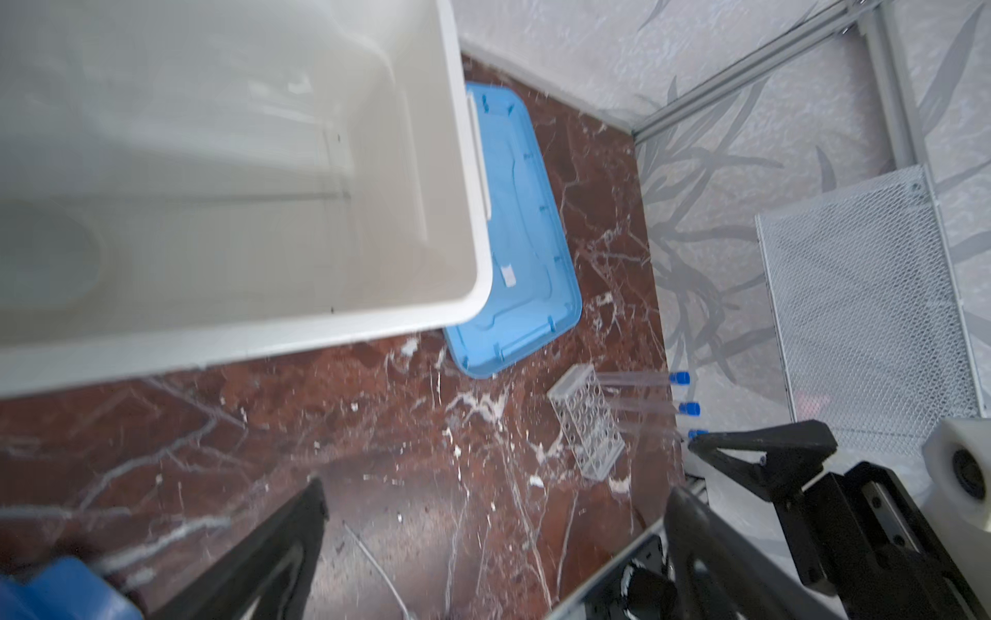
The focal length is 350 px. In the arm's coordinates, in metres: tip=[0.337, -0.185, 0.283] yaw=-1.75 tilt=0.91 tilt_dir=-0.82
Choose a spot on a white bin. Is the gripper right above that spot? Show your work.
White bin: pixel (242, 203)
Spot straight below the gripper: (297, 429)
Error right in the image ≈ -0.063 m
Error up in the image ≈ 0.178 m
Image right, in the arm's axes = (cos(yaw), sin(yaw)) = (cos(-1.75), sin(-1.75)) = (-0.178, -0.984)
Image up, in the arm's axes = (-sin(yaw), cos(yaw)) = (0.984, -0.178)
Move = error right × image right + error up × image up = -0.063 × (-0.178, -0.984) + 0.178 × (0.984, -0.178) = (0.186, 0.030) m
Goal = tip + move = (0.337, -0.185) + (0.186, 0.030) = (0.523, -0.155) m
Distance to move = √(0.186² + 0.030²) = 0.188 m
Lined up (within 0.02 m)? 0.188 ≥ 0.02, so no
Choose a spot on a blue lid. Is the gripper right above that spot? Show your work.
Blue lid: pixel (531, 308)
Spot straight below the gripper: (297, 429)
Error right in the image ≈ 0.274 m
Error up in the image ≈ 0.137 m
Image right, in the arm's axes = (cos(yaw), sin(yaw)) = (cos(-1.75), sin(-1.75)) = (-0.178, -0.984)
Image up, in the arm's axes = (-sin(yaw), cos(yaw)) = (0.984, -0.178)
Move = error right × image right + error up × image up = 0.274 × (-0.178, -0.984) + 0.137 × (0.984, -0.178) = (0.086, -0.294) m
Goal = tip + move = (0.337, -0.185) + (0.086, -0.294) = (0.423, -0.479) m
Distance to move = √(0.086² + (-0.294)²) = 0.306 m
Lined up (within 0.02 m)? 0.306 ≥ 0.02, so no
